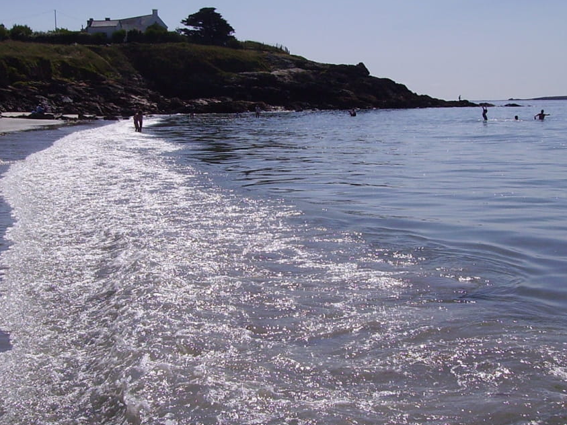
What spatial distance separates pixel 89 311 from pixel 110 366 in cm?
118

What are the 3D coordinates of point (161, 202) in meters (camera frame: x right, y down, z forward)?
(-1.91, -0.15, 10.55)

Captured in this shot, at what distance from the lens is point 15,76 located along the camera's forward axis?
6667 cm

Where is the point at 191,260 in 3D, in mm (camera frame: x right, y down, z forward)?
(-903, 473, 6629)

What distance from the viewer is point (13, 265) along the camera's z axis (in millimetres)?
6554

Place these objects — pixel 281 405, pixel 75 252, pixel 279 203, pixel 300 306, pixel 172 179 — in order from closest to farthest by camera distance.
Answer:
pixel 281 405, pixel 300 306, pixel 75 252, pixel 279 203, pixel 172 179

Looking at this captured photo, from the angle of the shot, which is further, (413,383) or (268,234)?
(268,234)

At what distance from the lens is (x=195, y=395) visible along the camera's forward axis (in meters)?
3.60

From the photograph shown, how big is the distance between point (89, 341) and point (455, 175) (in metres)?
12.8

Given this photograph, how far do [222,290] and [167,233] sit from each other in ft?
8.33

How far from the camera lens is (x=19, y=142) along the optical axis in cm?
2646

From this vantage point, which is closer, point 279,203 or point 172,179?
point 279,203

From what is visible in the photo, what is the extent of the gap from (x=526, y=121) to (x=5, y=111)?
45.6m

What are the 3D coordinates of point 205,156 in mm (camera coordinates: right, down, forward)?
(-2502, -1807, 21689)

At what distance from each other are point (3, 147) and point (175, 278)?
19.8 metres

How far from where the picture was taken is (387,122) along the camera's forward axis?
57130mm

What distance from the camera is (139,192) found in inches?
461

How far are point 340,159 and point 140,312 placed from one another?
16.7m

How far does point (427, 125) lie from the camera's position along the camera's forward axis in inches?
2026

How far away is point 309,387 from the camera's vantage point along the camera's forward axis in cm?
373

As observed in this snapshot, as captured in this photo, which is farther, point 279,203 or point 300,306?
point 279,203

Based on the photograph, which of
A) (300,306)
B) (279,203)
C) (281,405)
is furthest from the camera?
(279,203)

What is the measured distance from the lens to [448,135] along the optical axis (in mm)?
37420
